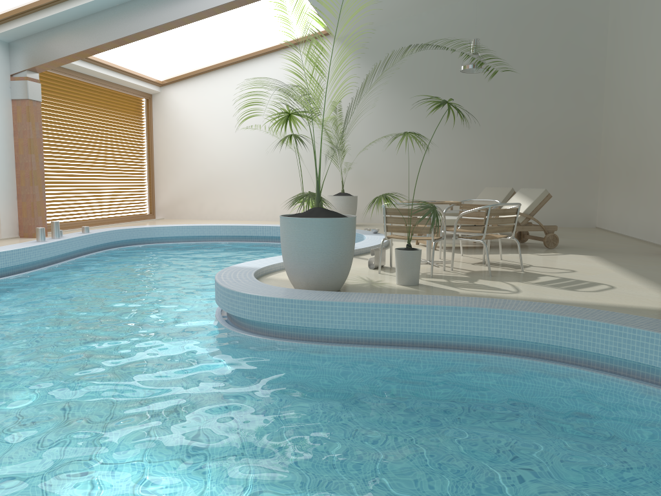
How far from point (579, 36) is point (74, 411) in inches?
483

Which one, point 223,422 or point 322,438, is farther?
point 223,422

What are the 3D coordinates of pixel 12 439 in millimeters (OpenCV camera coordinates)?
(-1467, 883, 2642)

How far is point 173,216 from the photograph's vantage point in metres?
14.1

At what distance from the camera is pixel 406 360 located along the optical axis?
152 inches

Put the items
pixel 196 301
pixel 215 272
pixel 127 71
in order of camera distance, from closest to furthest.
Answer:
pixel 196 301 < pixel 215 272 < pixel 127 71

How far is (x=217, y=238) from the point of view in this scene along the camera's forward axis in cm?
1134

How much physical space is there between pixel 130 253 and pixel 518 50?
351 inches

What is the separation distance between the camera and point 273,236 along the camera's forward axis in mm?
11169

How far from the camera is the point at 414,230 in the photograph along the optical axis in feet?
19.1

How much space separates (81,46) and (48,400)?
7202 mm

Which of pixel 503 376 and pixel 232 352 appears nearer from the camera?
pixel 503 376

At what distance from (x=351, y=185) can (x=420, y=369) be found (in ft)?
32.0

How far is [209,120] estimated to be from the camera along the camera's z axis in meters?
13.6

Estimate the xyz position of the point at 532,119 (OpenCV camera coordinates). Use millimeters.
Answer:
(4341, -2749, 12280)

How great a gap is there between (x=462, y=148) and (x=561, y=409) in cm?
1019

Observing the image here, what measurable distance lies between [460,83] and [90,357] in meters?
10.6

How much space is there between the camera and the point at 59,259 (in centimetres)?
840

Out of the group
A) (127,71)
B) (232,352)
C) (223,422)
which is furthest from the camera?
(127,71)

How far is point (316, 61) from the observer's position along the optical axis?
446cm

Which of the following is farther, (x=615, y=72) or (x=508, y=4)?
(x=508, y=4)

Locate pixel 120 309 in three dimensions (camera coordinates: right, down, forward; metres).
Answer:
(-1.96, 0.57, 5.35)

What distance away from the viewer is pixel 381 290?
499 centimetres
